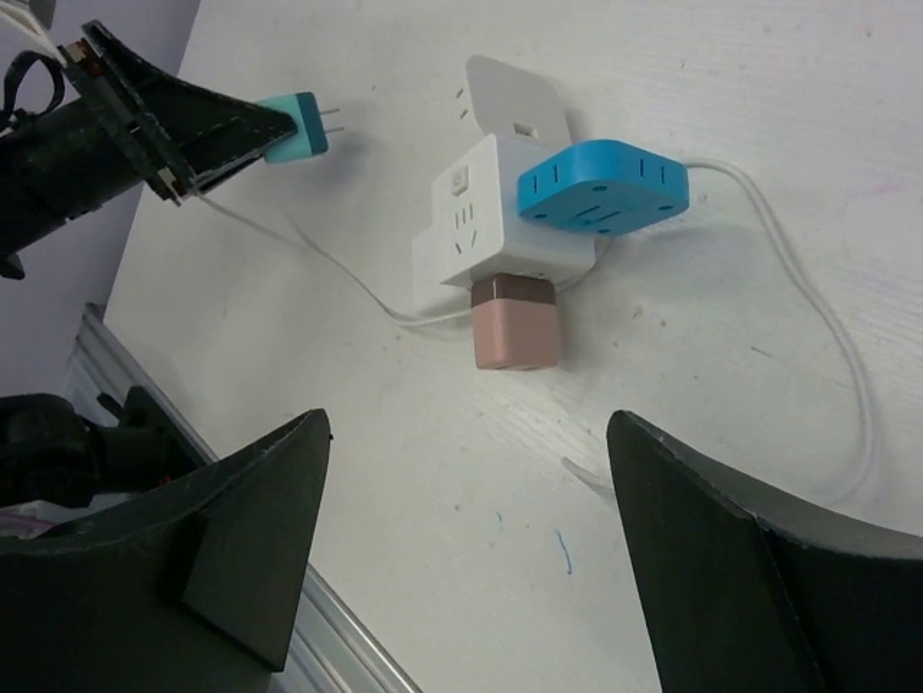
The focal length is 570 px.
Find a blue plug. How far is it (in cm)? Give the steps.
Pixel: (600, 186)
Edges: (518, 187), (687, 187)
Span in the image = 687 - 518 = 169 px
Physical span ≈ 6.9 cm
Depth = focal length · physical span / span in the image = 570 · 6.9 / 169 = 23.3 cm
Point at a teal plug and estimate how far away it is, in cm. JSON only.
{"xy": [309, 143], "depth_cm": 39.2}
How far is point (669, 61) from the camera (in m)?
0.299
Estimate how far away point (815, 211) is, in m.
0.252
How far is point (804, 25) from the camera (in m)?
0.262
